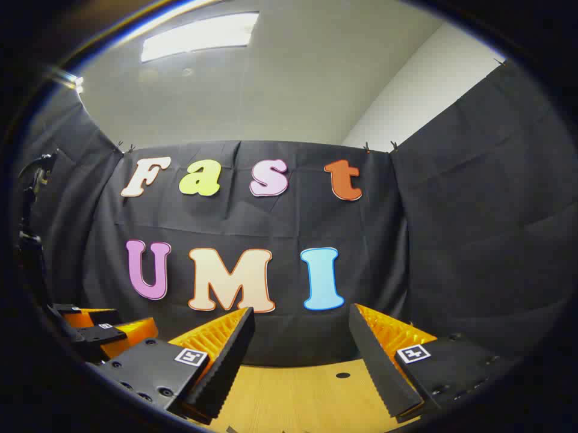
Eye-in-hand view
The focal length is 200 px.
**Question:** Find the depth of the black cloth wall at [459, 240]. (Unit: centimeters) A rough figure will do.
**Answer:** Around 58 cm

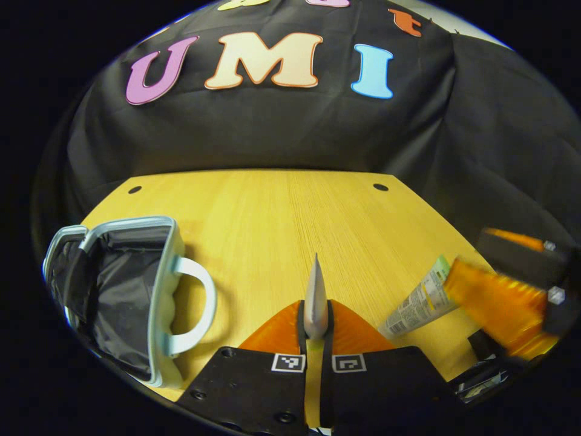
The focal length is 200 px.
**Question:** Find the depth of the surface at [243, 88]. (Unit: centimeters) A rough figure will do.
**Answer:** Around 44 cm

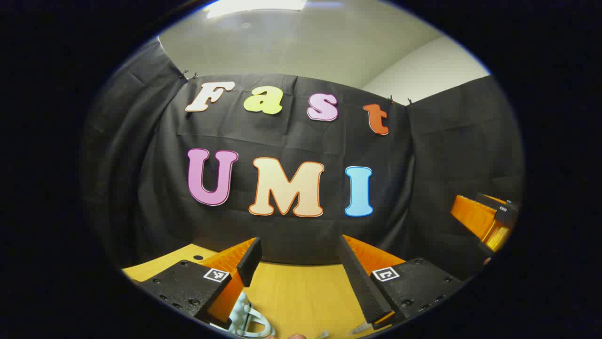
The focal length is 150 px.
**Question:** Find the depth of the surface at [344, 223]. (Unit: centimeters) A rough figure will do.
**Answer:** Around 66 cm

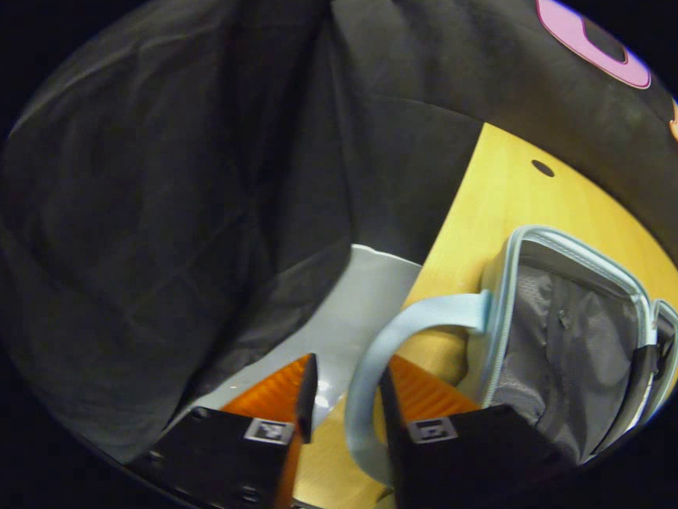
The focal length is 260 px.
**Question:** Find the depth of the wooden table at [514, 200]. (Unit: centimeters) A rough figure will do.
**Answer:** Around 27 cm

